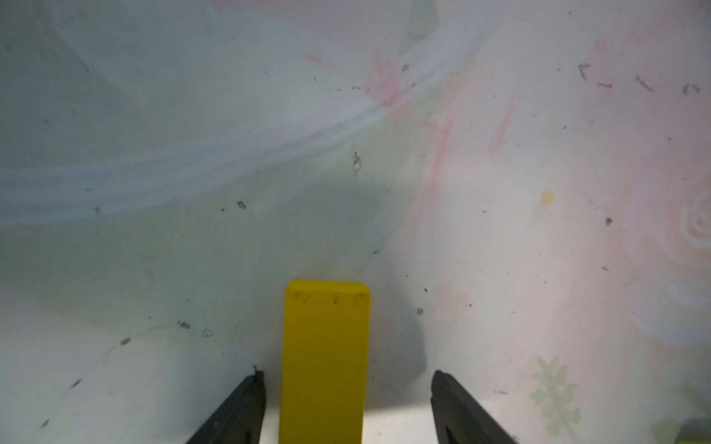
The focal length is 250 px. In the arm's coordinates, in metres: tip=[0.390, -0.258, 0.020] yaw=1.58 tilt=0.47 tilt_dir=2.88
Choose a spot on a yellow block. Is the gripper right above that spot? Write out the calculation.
Yellow block: pixel (324, 346)
Going straight down, the gripper lands at: (348, 376)
Offset right in the picture ≈ -0.010 m
Offset up in the picture ≈ 0.016 m
Picture right, in the arm's axes = (cos(yaw), sin(yaw)) = (cos(1.58), sin(1.58)) = (-0.009, 1.000)
Picture up, in the arm's axes = (-sin(yaw), cos(yaw)) = (-1.000, -0.009)
Move = offset right * picture right + offset up * picture up = -0.010 * (-0.009, 1.000) + 0.016 * (-1.000, -0.009) = (-0.016, -0.010) m
Goal = tip + move = (0.390, -0.258) + (-0.016, -0.010) = (0.374, -0.268) m
Length of the move = sqrt((-0.016)^2 + (-0.010)^2) = 0.019 m
Lined up (within 0.02 m)? 0.019 < 0.02, so yes
